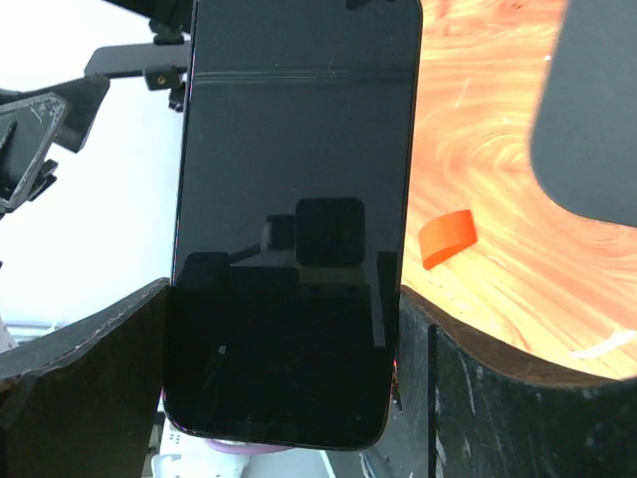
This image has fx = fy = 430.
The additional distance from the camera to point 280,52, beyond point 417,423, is 0.9 inches.
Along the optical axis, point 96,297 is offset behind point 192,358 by 24.2 inches.
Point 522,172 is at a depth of 10.1 inches.
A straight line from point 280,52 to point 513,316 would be 7.8 inches long.
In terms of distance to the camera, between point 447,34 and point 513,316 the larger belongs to point 447,34.
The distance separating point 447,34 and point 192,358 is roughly 12.7 inches.
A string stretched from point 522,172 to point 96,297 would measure 28.6 inches.
